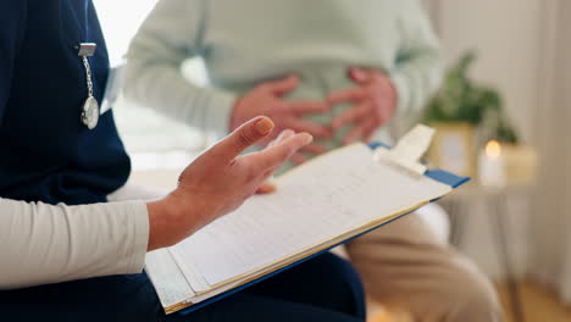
Question: Check: the lit candle nearer than 2.7 m to camera?
Answer: Yes

Question: How far from the silver pendant badge seen at column 90, row 99 is the lit candle seen at column 492, row 165?
Answer: Approximately 1.13 m.

Question: Depth check: is point column 153, row 240 in front of the white paper form seen at column 305, row 212 from the camera's point of view?
Answer: Yes

Question: How far is the silver pendant badge from where the picture was taken?
Answer: It's roughly 0.80 m from the lens.

Question: What's the depth to point column 164, row 135?
Answer: Its depth is about 2.09 m.

Question: Which is at a greater distance from the camera, point column 504, row 66 or point column 266, row 55?
Answer: Point column 504, row 66, by depth.

Question: Could you work out the distance between point column 164, row 135 and point column 266, row 55?
Answer: ~0.90 m

